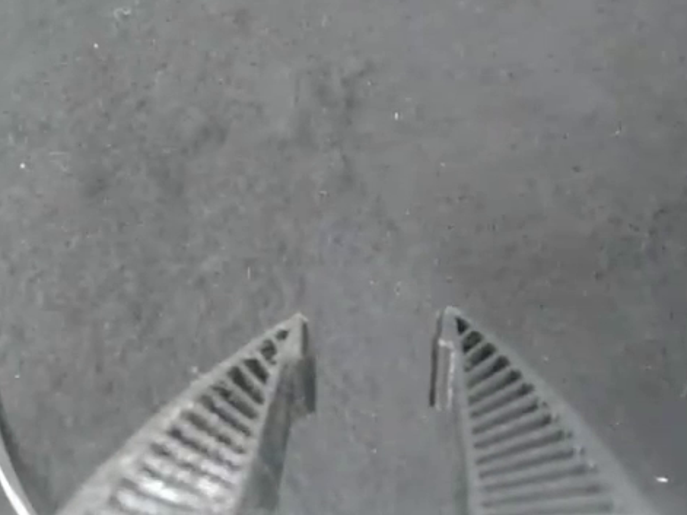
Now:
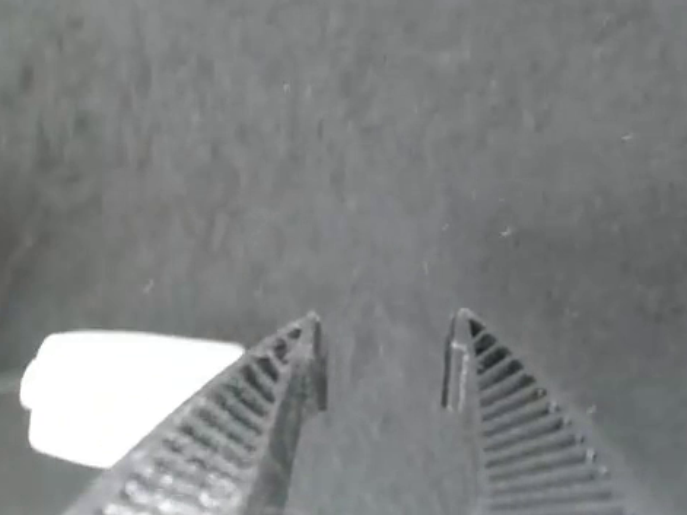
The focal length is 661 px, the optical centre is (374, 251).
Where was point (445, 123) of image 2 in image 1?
[222, 320]
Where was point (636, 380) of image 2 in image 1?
[439, 502]
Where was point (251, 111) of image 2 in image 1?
[63, 360]
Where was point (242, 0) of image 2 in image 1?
[40, 269]
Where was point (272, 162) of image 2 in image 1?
[87, 399]
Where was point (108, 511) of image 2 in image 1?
on the gripper
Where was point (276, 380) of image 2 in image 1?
on the gripper
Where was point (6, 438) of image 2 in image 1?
out of view
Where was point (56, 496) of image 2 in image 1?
out of view
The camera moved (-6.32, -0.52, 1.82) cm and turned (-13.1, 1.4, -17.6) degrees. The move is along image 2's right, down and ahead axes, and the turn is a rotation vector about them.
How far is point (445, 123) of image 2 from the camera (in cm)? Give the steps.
Same point in image 1: (222, 320)
Lens distortion: small
Corrected for the turn = (222, 320) rotated by (13.1, -1.4, 17.6) degrees = (213, 118)
Shift in x = 213 - 445 = -232 px
Pixels from centre = 213 - 374 = -161 px
Depth = (focal length * move right - pixels from centre * move ahead) / shift = (661 * (-6.32) - (-161) * 1.82) / (-232) = (-4177.52 - (-293.02)) / (-232) = -3884.5 / (-232) = 16.7 cm
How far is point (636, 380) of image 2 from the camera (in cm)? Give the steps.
Same point in image 1: (439, 502)
Lens distortion: small
Corrected for the turn = (439, 502) rotated by (13.1, -1.4, 17.6) degrees = (368, 347)
Shift in x = 368 - 636 = -268 px
Pixels from centre = 368 - 374 = -6 px
Depth = (focal length * move right - pixels from centre * move ahead) / shift = (661 * (-6.32) - (-6) * 1.82) / (-268) = (-4177.52 - (-10.92)) / (-268) = -4166.6 / (-268) = 15.5 cm
